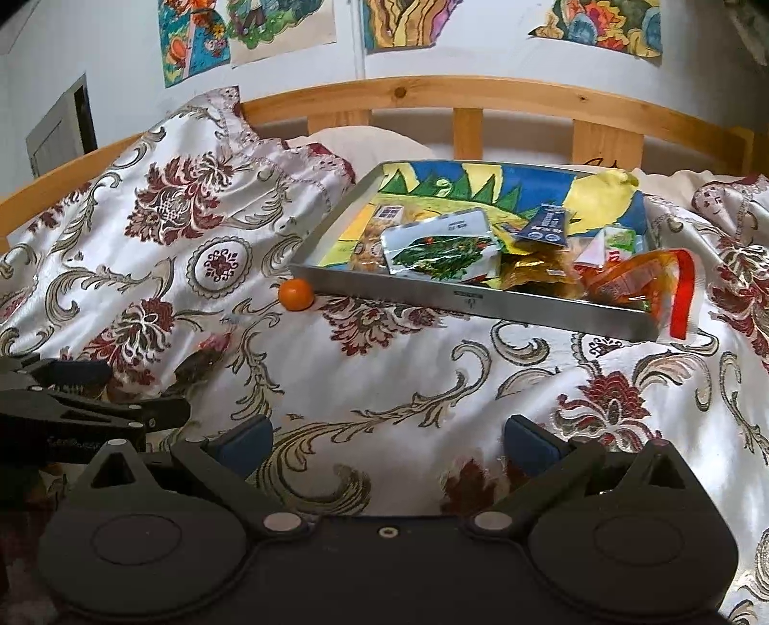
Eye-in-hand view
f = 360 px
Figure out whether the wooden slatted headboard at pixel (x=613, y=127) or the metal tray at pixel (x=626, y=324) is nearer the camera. The metal tray is closest.
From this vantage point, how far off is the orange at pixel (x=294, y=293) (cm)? Roughly 32.1 cm from the viewpoint.
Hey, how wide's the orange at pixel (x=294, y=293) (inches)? 1.3 in
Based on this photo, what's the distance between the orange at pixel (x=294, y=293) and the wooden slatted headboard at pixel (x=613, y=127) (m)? approx 0.508 m
